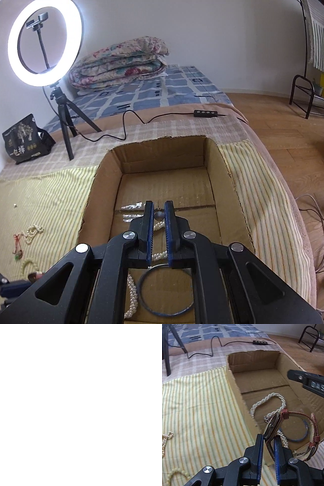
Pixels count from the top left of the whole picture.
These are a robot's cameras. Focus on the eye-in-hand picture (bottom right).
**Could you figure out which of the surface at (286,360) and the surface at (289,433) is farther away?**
the surface at (286,360)

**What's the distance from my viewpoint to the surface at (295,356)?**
about 117.8 centimeters

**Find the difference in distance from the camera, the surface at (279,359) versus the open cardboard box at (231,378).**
about 9.3 centimeters

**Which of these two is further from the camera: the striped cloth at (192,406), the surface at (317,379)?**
the striped cloth at (192,406)

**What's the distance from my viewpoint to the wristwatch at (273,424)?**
about 11.1 centimeters

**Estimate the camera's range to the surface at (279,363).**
about 31.8 centimeters

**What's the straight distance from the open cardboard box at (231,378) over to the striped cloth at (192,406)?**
about 10.7 centimeters

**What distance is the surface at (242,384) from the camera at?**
about 28.2 centimeters

